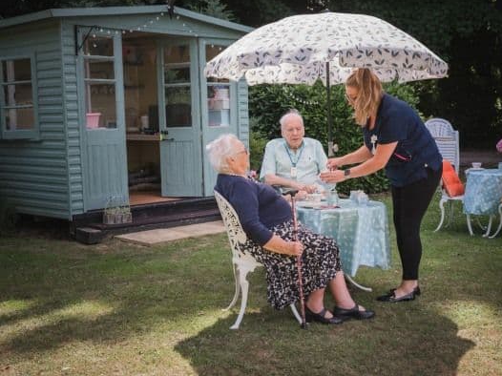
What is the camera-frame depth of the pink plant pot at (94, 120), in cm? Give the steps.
Opposite edges: (93, 112), (93, 129)
Actual span across the line of sight ≈ 18.5 cm
Span in pixels = 129 − 112 = 17 px
Focal length ≈ 650 px
Distance from the camera = focal length × actual span / span in pixels = 650 × 18.5 / 17 = 707.4 cm
